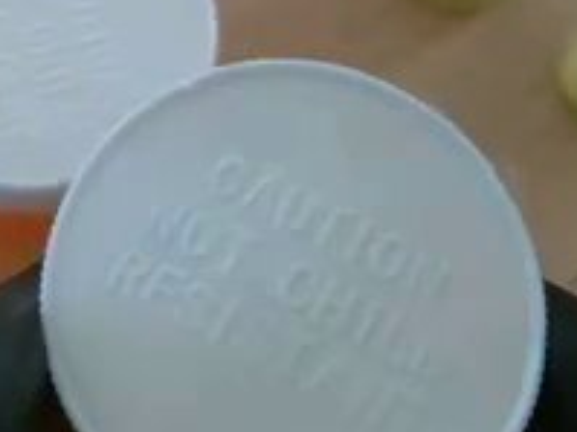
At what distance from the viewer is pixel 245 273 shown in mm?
84

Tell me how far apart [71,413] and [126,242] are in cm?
1.6

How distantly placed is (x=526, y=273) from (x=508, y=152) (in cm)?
10.3

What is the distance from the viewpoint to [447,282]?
8.5 cm

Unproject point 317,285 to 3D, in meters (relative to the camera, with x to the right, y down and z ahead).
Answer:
(0.002, 0.006, 0.084)

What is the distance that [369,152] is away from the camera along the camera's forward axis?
0.291ft

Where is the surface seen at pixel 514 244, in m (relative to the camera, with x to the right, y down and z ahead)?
(0.020, 0.002, 0.087)

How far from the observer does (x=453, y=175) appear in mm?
89

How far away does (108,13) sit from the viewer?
112 mm

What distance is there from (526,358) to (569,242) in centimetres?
10.1

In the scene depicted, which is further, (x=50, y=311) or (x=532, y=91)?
(x=532, y=91)

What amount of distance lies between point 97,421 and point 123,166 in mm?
23

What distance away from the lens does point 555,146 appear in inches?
7.40

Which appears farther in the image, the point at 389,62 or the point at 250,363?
the point at 389,62

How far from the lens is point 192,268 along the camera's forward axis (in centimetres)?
8.4

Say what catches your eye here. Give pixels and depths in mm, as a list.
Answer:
- white cap (291,314): 83 mm

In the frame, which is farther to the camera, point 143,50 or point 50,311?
point 143,50

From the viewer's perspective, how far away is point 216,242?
0.09 metres
